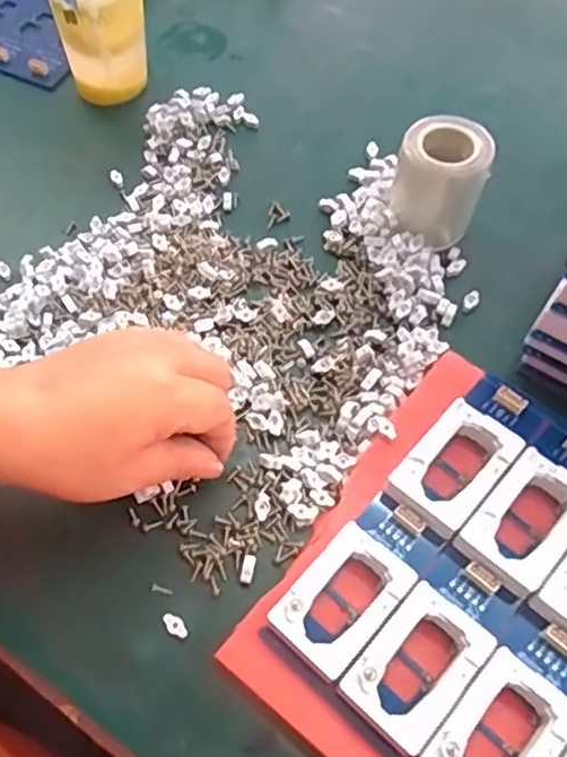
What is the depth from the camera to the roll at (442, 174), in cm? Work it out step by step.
Edges: (477, 122), (425, 245)
True span across the line of sight ≈ 8.3 cm
Span in the image = √((477 - 425)² + (245 - 122)²) = 134 px
Focal length ≈ 680 px
Depth = focal length · true span / span in the image = 680 · 8.3 / 134 = 42.1 cm
